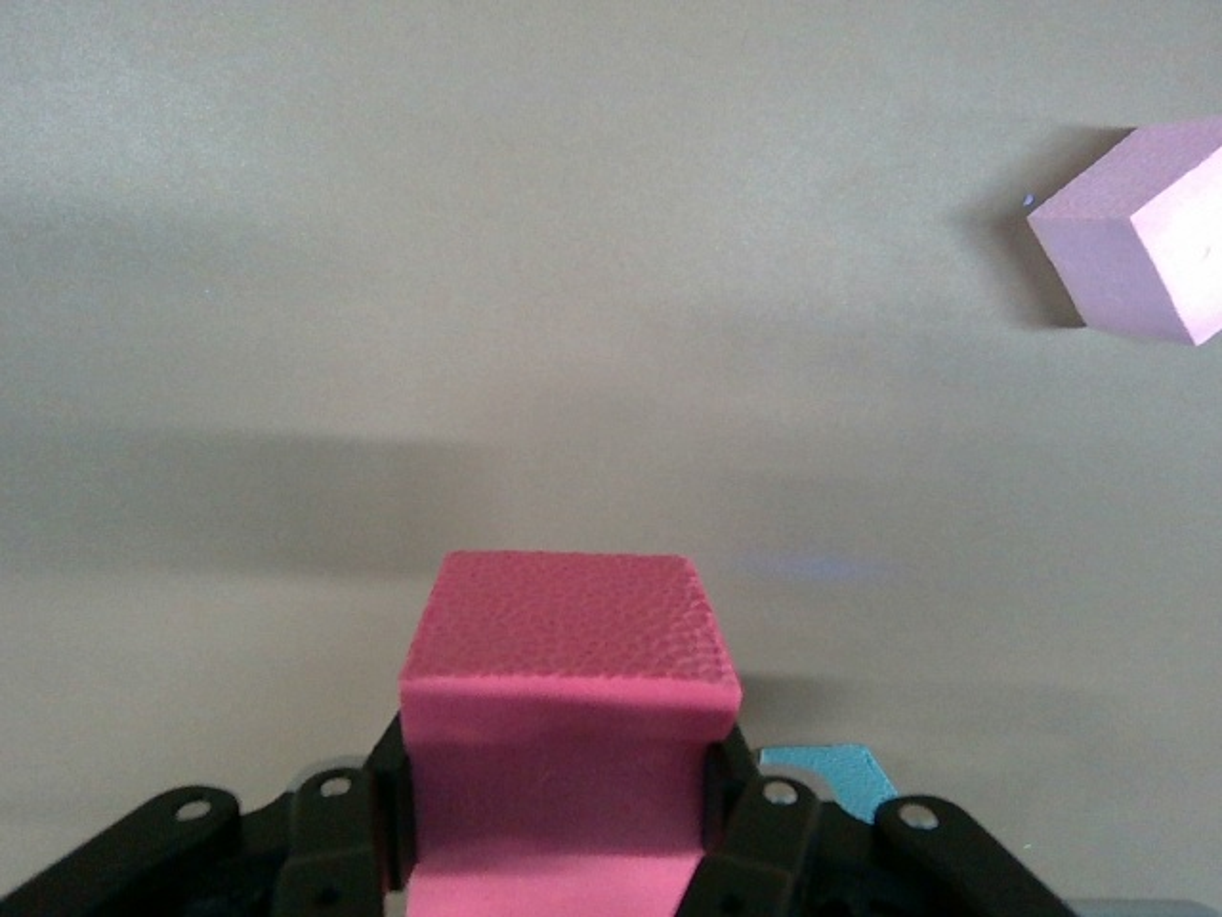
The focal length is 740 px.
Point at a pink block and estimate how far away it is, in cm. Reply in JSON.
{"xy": [1131, 234], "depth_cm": 27.2}
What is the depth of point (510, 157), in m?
0.292
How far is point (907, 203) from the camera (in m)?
0.314
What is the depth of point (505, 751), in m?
0.126
